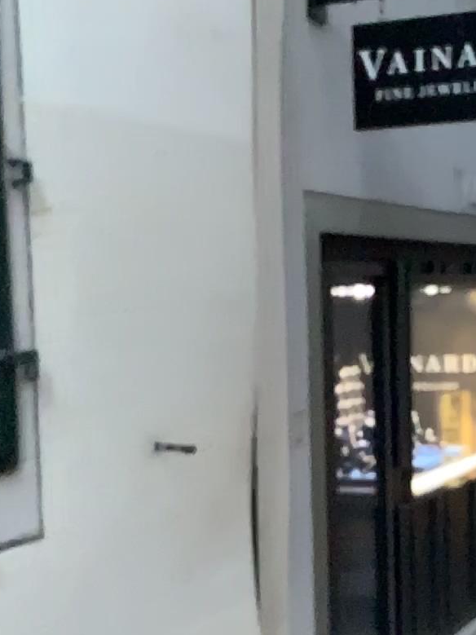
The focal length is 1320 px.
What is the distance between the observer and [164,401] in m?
3.54

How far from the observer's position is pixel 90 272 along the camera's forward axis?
3.24m

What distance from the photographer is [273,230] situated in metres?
4.70

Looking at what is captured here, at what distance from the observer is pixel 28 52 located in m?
3.07

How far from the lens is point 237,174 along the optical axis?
395 cm

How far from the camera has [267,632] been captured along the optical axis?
467cm

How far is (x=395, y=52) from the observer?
4980 mm

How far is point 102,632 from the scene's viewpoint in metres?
3.27

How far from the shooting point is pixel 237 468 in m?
4.07
